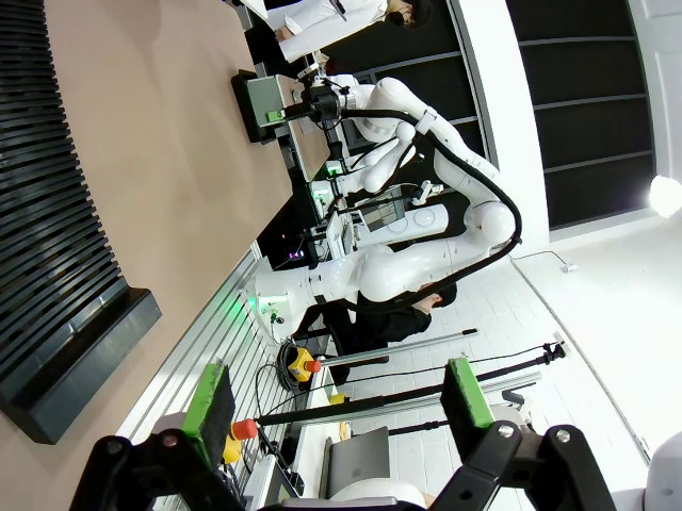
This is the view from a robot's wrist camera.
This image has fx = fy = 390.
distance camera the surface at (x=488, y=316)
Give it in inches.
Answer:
Around 159.8 inches.
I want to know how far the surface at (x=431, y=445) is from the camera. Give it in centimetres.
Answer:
Close to 268.1 centimetres.
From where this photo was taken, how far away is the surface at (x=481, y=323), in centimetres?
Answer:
It's about 399.8 centimetres away.
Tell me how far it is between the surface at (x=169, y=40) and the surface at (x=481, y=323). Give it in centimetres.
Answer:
I get 405.9 centimetres.
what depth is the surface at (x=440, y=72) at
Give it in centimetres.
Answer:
Roughly 442.0 centimetres from the viewpoint.
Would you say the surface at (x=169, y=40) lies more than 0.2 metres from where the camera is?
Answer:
Yes.
